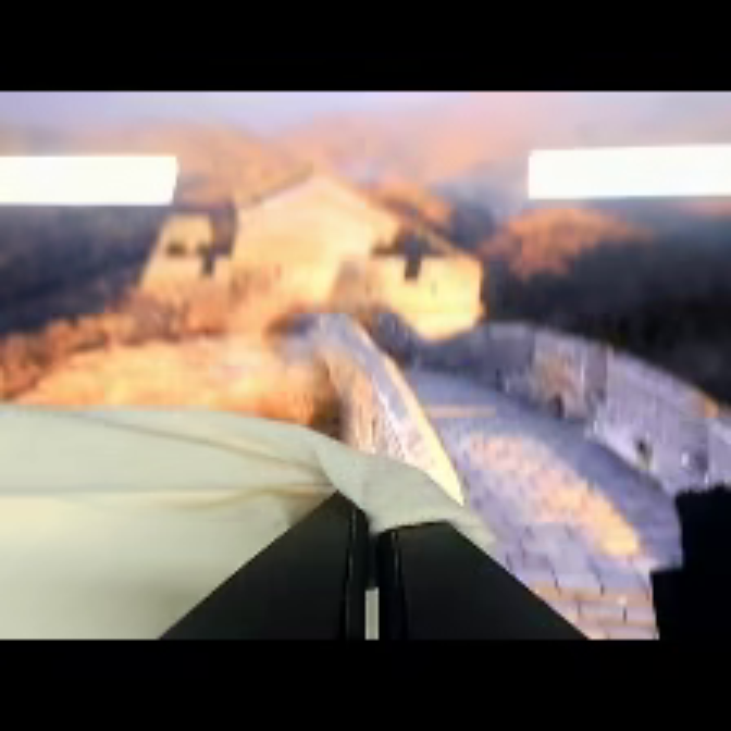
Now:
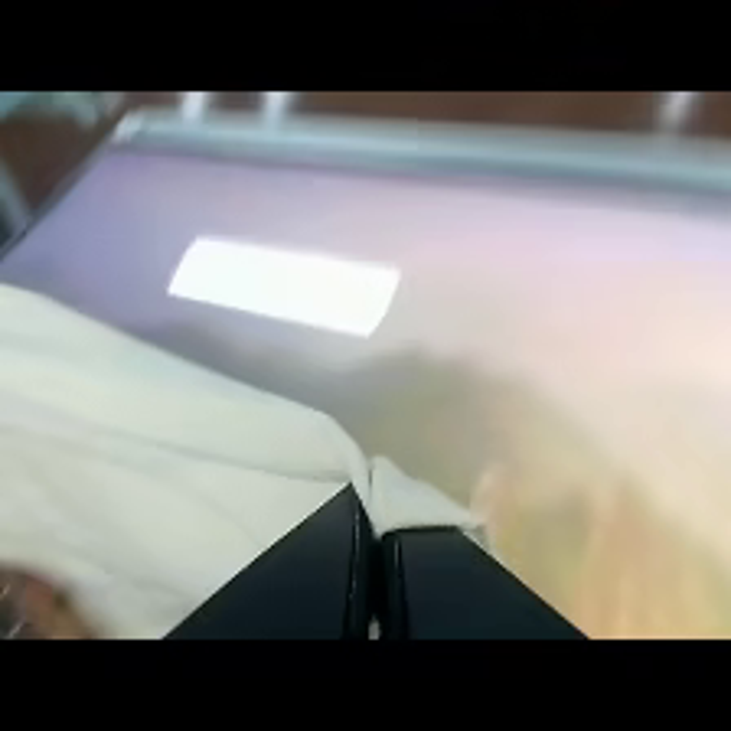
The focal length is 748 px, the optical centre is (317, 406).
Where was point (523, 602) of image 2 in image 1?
on the gripper
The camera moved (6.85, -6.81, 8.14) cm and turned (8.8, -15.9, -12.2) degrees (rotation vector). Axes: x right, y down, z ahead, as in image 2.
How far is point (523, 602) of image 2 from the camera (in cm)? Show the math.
Match in image 1: it moves with the camera, so can't triangulate
Estimated depth ≈ 11.3 cm
